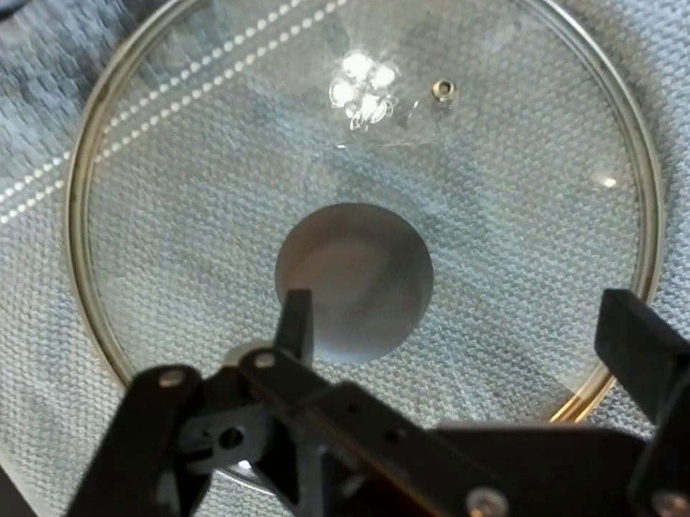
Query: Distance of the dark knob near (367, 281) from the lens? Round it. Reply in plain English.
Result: 19 cm or so.
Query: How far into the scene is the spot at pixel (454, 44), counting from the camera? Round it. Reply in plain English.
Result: Around 21 cm.
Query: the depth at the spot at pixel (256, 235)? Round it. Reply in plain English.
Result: Somewhere near 24 cm.
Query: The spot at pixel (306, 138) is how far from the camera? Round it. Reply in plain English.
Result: The camera is 23 cm from the spot at pixel (306, 138).
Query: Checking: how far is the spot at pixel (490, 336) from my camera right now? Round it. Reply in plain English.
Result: It's about 25 cm away.
